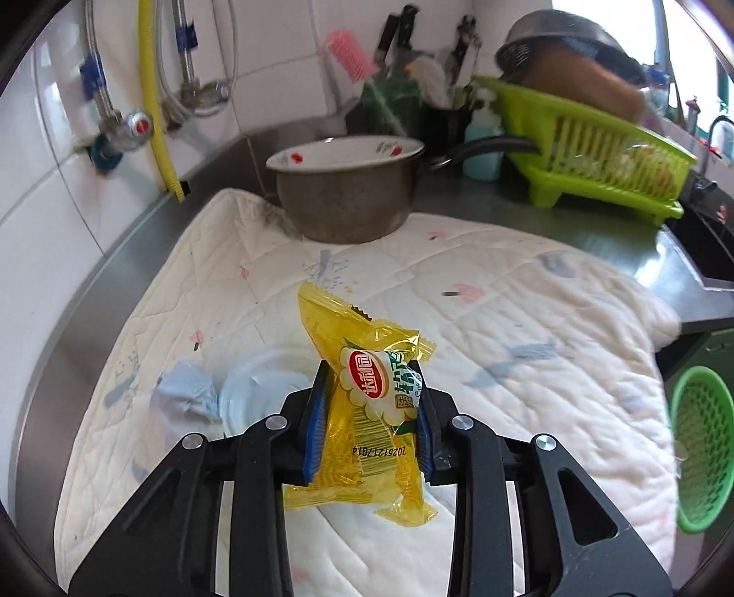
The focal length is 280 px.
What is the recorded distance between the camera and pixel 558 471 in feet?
0.162

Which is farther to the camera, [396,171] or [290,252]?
[290,252]

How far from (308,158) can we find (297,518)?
39.9 cm

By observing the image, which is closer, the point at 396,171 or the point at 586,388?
the point at 586,388

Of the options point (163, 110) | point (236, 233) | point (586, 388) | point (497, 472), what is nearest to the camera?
point (497, 472)

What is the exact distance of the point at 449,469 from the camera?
6.2cm

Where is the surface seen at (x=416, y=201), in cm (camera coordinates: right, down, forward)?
(6.9, -13.8, 39.0)

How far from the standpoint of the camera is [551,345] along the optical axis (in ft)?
0.663

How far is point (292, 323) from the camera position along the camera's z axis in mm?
251

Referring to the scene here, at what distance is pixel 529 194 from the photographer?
1.285 feet

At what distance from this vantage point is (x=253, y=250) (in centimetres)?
33.4

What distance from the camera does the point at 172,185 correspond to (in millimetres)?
254

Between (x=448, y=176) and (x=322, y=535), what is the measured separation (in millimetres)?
507

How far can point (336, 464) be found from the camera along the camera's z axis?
95 mm

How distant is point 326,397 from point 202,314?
235 millimetres

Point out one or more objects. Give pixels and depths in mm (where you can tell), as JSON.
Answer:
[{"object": "metal pot", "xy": [349, 193], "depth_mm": 268}, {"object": "lime dish rack", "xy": [592, 156], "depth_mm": 274}, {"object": "basket", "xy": [702, 441]}, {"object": "crumpled pale blue paper", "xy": [184, 400], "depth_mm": 134}, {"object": "yellow snack wrapper", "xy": [367, 400], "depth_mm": 96}, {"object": "white quilted mat", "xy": [528, 349], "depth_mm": 203}]

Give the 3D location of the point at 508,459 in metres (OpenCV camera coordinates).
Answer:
(0.039, 0.046, 0.063)

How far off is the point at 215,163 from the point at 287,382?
31.4 cm
